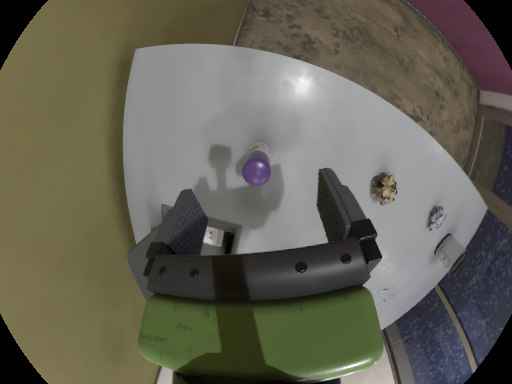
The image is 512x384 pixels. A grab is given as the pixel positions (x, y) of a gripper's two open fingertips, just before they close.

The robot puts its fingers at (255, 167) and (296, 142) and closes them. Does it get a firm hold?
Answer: No

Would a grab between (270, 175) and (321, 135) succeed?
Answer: No

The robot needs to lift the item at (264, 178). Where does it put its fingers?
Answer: [[234, 159], [280, 166]]

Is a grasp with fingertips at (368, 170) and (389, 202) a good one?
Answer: Yes

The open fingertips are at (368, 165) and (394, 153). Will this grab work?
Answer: No

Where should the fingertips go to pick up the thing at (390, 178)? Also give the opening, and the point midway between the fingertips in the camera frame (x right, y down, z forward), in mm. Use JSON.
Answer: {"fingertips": [[380, 163], [381, 206]], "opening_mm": 84, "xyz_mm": [210, -9, 231]}

